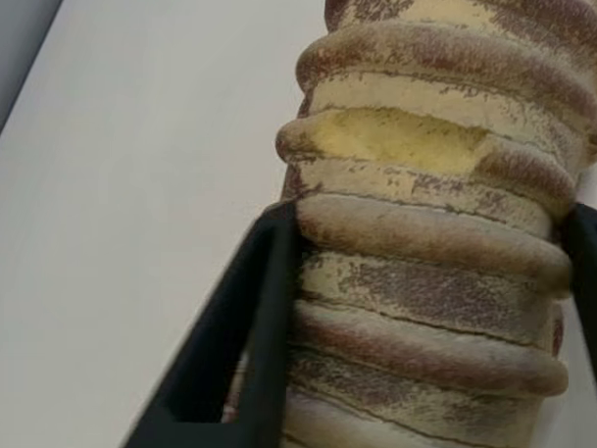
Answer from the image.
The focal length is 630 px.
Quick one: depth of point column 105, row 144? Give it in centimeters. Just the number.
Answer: 19.4
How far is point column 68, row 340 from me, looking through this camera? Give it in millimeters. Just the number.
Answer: 184
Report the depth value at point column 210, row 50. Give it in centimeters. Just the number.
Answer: 18.9
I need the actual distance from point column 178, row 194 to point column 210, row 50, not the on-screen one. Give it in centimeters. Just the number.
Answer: 4.3
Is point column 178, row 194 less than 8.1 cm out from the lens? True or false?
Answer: false
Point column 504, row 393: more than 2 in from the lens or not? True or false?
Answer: true
